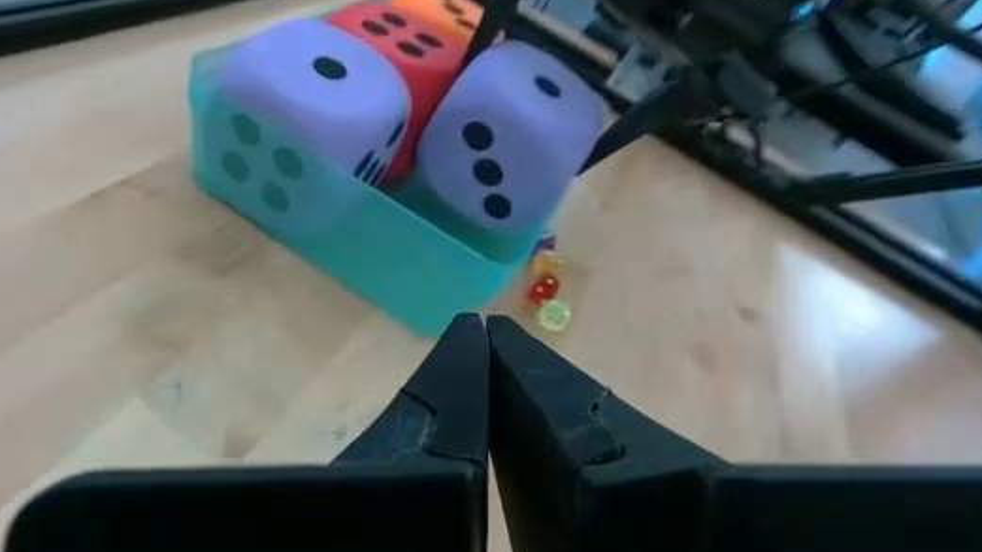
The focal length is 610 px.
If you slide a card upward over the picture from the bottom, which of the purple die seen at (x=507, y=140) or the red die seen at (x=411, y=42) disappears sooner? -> the purple die
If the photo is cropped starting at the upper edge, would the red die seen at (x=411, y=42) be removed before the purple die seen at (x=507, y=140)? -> yes
